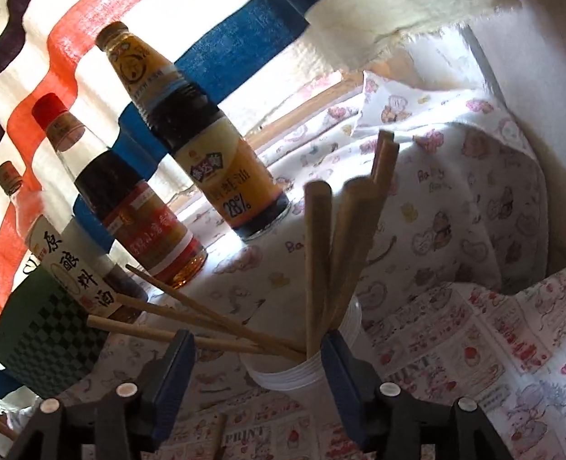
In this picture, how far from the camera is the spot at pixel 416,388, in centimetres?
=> Looks like 18.2 cm.
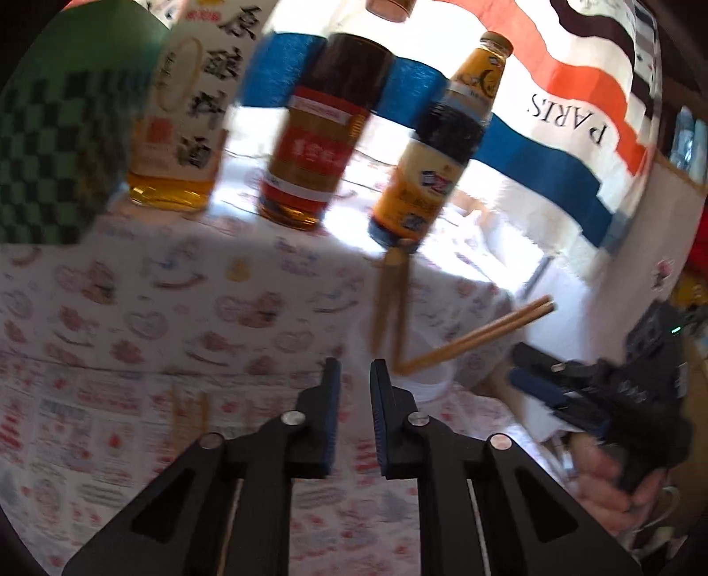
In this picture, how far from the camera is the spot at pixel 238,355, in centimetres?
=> Looks like 22.2 cm.
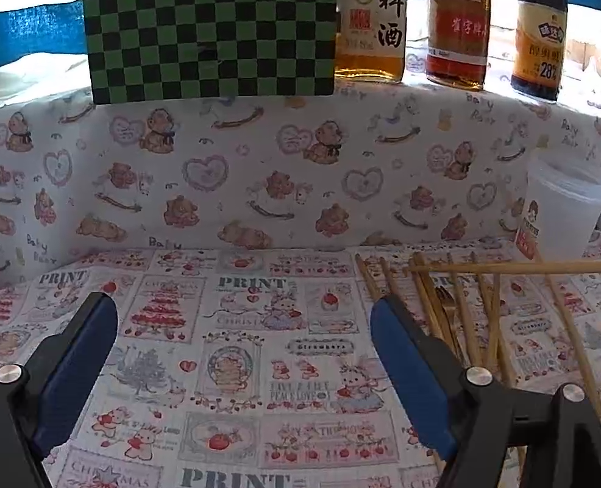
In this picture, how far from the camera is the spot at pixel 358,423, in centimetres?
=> Looks like 19.4 cm.
